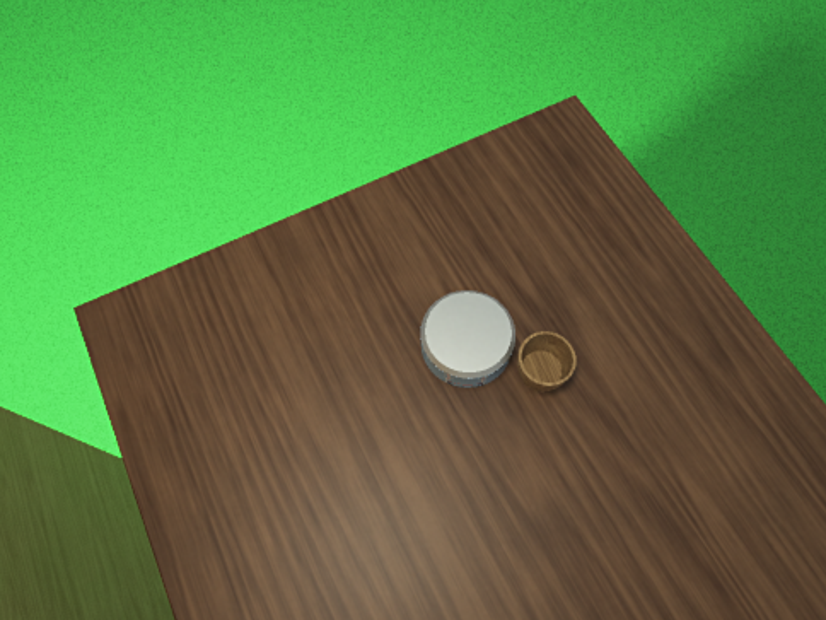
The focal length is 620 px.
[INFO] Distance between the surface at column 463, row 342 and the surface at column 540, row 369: 7.8cm
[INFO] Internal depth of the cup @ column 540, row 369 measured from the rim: 3.0cm
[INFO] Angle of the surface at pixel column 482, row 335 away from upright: 90 degrees
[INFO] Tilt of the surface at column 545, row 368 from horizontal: 0 degrees
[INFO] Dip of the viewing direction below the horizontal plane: 65 degrees
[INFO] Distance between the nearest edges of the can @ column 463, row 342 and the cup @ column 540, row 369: 0.5cm
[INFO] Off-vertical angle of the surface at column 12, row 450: 0 degrees
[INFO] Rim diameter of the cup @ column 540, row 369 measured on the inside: 4.5cm
